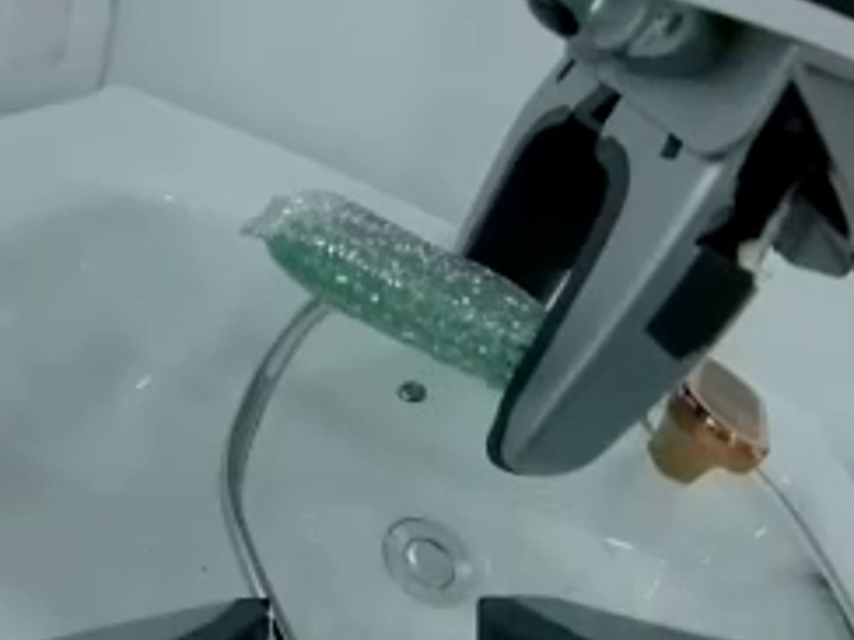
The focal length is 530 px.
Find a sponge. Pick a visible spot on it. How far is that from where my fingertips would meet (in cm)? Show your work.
Where the fingertips would meet: pixel (413, 589), depth: about 11.0 cm
Sponge: pixel (355, 260), depth: about 13.5 cm
Forward = object depth - fingertip depth = 13.5 - 11.0 = 2.5 cm
Right of the fingertips: about -1.4 cm
Down from the fingertips: about -7.6 cm
Straight-line distance = sqrt(forward^2 + right^2 + down^2) = sqrt(2.5^2 + (-1.4)^2 + (-7.6)^2) = 8.1 cm
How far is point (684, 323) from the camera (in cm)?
11.2
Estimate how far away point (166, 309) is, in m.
0.297
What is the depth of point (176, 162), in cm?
32.8
